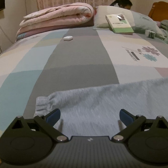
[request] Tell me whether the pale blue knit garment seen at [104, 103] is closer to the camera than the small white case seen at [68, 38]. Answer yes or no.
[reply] Yes.
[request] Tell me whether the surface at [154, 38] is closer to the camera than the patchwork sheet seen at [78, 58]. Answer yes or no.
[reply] No.
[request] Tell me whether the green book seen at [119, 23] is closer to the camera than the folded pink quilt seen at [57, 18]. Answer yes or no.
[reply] Yes.
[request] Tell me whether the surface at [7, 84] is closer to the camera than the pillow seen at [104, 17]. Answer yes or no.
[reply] Yes.
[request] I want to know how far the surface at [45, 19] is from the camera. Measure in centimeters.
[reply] 77.5cm.
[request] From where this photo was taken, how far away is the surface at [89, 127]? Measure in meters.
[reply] 0.158m.
